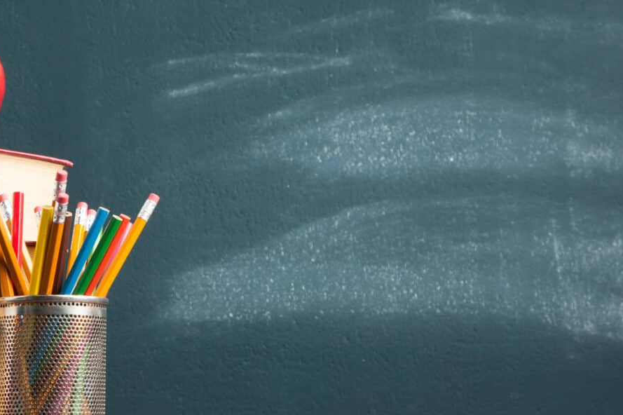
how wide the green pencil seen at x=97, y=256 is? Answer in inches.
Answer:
0.3 inches.
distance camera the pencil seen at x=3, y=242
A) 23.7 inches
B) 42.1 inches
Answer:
B
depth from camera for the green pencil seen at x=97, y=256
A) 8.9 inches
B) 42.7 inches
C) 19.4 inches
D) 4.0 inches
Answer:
B
